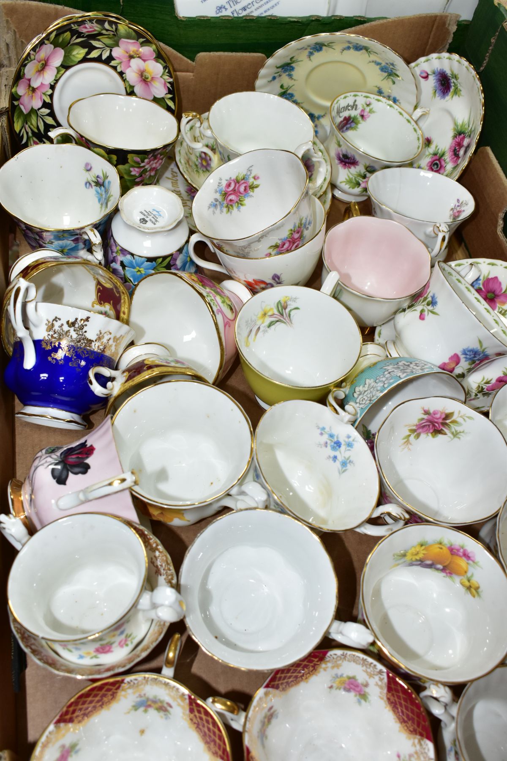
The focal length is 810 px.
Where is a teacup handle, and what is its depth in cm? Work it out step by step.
Pixel: (31, 316)
Edge pixels: (21, 277), (28, 369)
Apparent size = √((28 - 21)² + (369 - 277)²) = 92 px
Physical size ≈ 5.4 cm
Depth = focal length · physical size / apparent size = 810 · 5.4 / 92 = 47.5 cm
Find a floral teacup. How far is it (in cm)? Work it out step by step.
Pixel: (76, 584)
Edge pixels: (14, 562), (178, 620)
Apparent size = √((178 - 14)² + (620 - 562)²) = 174 px
Physical size ≈ 9.5 cm
Depth = focal length · physical size / apparent size = 810 · 9.5 / 174 = 44.2 cm
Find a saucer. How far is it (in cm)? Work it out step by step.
Pixel: (85, 71)
Edge pixels: (11, 97), (158, 46)
Apparent size = √((158 - 11)² + (97 - 46)²) = 156 px
Physical size ≈ 11.7 cm
Depth = focal length · physical size / apparent size = 810 · 11.7 / 156 = 60.8 cm
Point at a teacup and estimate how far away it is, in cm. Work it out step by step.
Pixel: (261, 591)
Edge pixels: (190, 546), (366, 646)
Apparent size = √((366 - 190)² + (646 - 546)²) = 202 px
Physical size ≈ 11.7 cm
Depth = focal length · physical size / apparent size = 810 · 11.7 / 202 = 46.9 cm
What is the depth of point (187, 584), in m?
0.439
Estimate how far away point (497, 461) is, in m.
0.521
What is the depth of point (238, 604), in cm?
47.5
